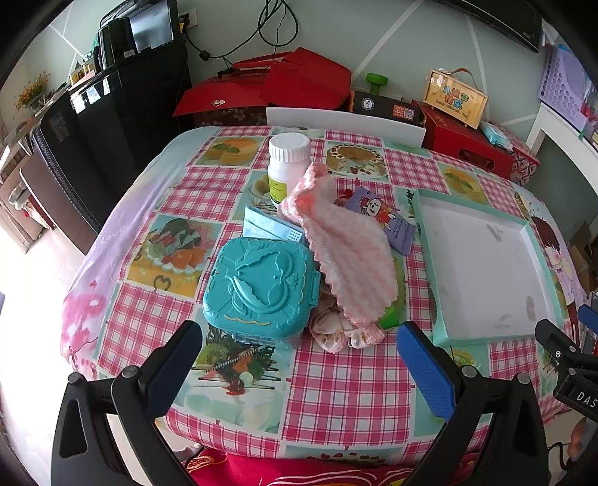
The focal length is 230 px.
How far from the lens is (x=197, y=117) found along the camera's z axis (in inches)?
24.87

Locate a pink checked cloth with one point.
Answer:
(336, 389)

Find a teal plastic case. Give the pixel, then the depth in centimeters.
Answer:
(261, 283), 16.5 centimeters

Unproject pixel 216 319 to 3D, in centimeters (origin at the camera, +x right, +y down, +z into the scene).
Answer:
(-5.8, 4.4, 15.3)

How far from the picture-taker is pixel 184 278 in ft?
0.852

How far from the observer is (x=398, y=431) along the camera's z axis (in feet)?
0.525

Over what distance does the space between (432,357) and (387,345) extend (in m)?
0.165

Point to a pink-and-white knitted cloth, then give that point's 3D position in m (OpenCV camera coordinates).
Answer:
[347,243], at (0.049, -0.014, 0.223)

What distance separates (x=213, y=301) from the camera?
0.160 metres

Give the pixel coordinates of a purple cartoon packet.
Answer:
(381, 219)

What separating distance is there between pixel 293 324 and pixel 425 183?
1.225 feet

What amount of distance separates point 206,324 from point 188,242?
0.398 ft

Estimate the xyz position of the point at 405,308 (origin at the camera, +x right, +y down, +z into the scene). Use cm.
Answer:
(12.5, 6.0, 24.1)

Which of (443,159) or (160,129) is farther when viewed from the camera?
(160,129)

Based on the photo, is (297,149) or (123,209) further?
(123,209)

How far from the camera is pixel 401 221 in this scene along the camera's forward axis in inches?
11.67

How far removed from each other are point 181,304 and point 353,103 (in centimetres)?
53.9

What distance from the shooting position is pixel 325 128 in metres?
0.503

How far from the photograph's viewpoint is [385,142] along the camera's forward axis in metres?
0.440

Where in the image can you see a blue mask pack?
[269,226]

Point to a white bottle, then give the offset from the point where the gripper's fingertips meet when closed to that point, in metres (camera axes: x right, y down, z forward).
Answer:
(288, 164), offset (-0.011, -0.145, 0.127)

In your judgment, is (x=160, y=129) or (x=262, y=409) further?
(x=160, y=129)

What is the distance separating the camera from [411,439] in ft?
0.502
